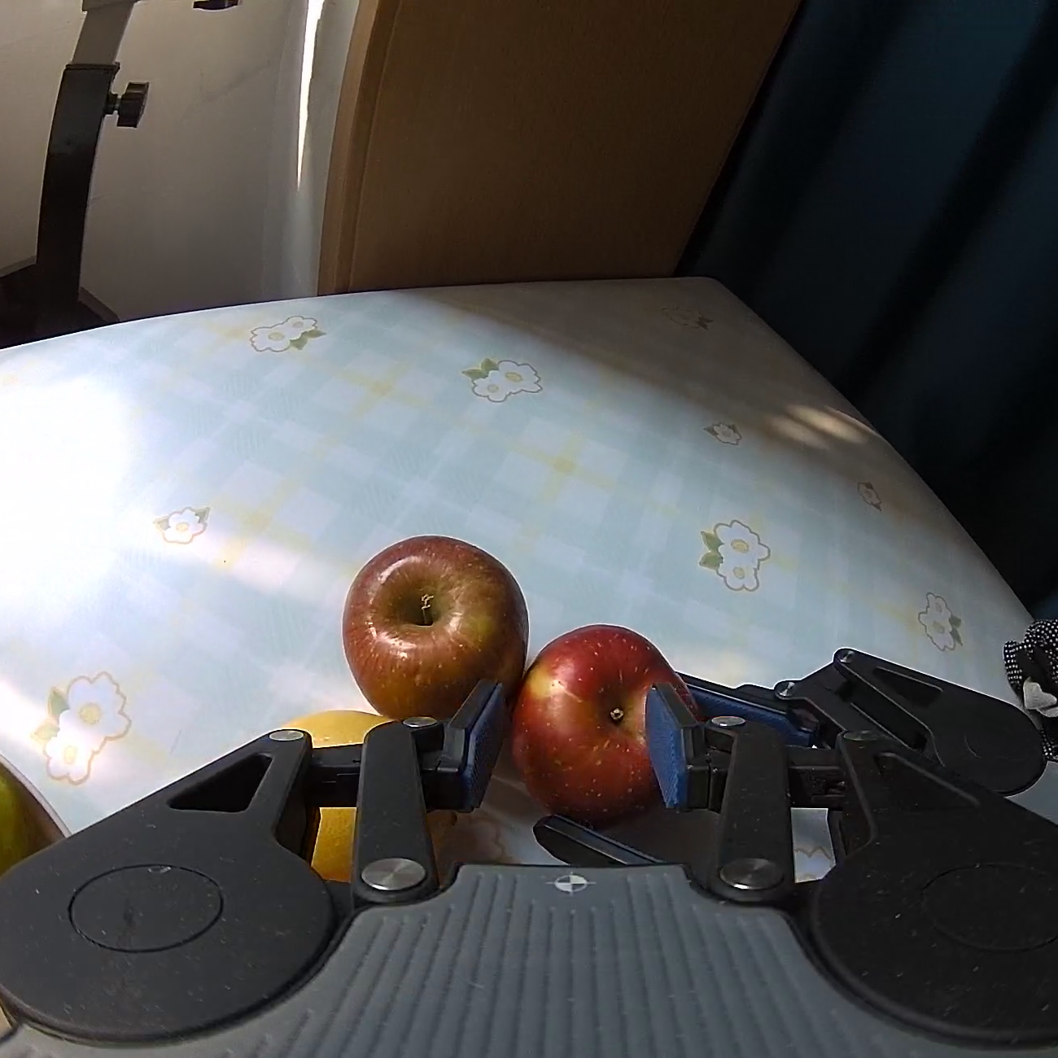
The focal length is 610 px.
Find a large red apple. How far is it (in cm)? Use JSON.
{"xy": [436, 618], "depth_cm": 17.8}
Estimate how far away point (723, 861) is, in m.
0.063
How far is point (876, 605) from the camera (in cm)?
31.1
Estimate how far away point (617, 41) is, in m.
0.302
